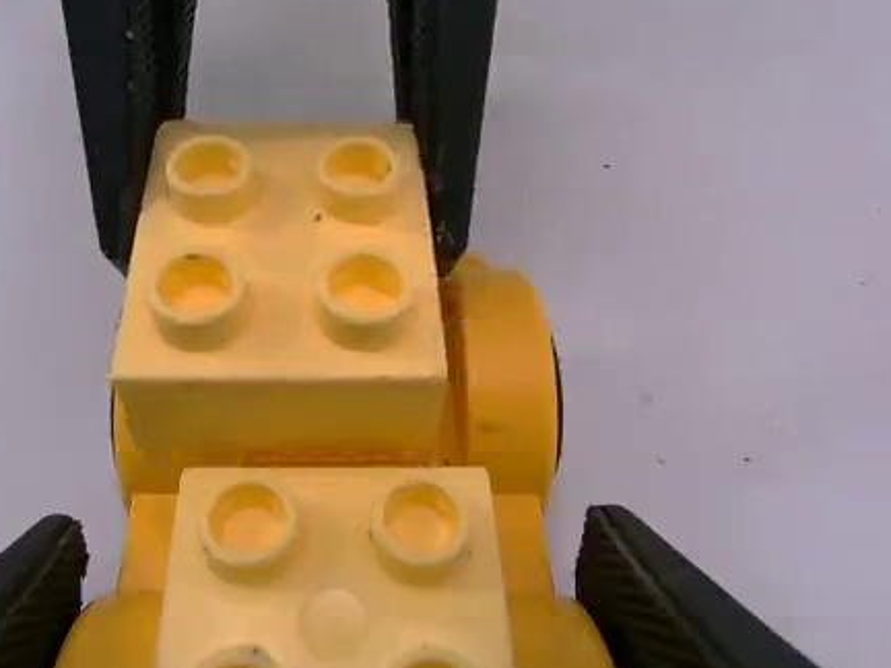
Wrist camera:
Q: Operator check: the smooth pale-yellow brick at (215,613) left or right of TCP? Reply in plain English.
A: To line up with the smooth pale-yellow brick at (215,613), the gripper must shift left.
